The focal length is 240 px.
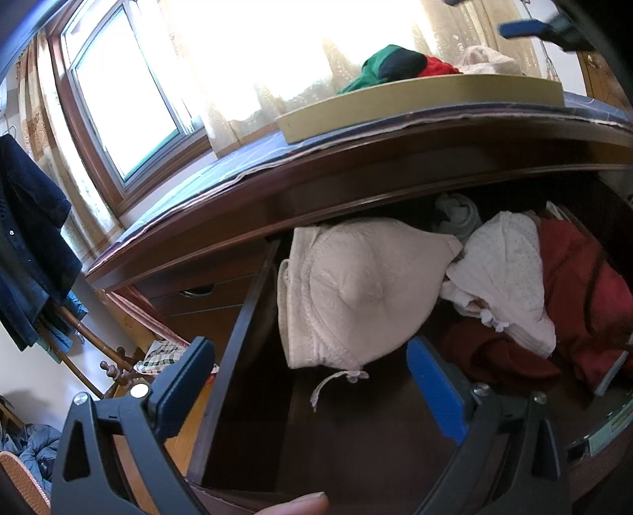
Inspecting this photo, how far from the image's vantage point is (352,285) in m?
0.19

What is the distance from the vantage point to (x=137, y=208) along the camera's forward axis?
0.96m

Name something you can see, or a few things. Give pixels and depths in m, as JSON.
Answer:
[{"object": "white dotted garment", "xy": [510, 273], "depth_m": 0.140}, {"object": "shallow tan-rimmed cardboard tray", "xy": [396, 107], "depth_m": 0.168}, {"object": "open dark wooden drawer", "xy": [245, 329], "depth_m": 0.155}, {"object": "pale beige padded bra", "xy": [356, 285], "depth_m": 0.190}]

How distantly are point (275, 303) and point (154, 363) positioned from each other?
3.477 ft

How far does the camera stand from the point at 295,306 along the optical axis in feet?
0.57

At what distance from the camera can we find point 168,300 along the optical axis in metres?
0.38

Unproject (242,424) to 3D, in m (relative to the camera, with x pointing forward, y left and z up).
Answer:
(0.122, 0.041, -0.093)

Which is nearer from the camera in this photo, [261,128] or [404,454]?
[404,454]

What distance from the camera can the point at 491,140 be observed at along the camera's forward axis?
0.12 m

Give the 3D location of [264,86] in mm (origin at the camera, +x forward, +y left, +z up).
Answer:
(550, 131, 539)

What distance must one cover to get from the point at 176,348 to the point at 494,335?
1.21m

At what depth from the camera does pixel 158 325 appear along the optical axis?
0.47 meters

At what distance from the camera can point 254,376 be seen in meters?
0.15

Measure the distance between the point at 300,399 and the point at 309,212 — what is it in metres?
0.15

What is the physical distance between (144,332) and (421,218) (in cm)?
153.5

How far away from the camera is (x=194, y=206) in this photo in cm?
19.6

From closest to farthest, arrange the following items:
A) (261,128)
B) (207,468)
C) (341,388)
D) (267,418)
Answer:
1. (207,468)
2. (267,418)
3. (341,388)
4. (261,128)

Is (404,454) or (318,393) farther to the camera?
(318,393)
